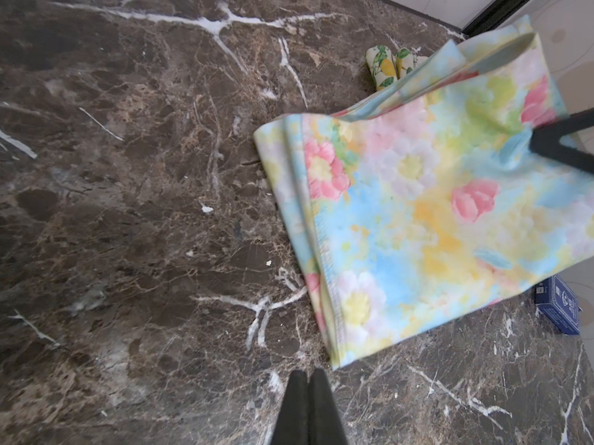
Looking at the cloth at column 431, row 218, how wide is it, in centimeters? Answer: 19.7
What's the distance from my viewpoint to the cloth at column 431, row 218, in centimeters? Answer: 21.8
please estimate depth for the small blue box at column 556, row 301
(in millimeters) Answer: 380
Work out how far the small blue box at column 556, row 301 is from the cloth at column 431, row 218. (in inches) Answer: 12.6
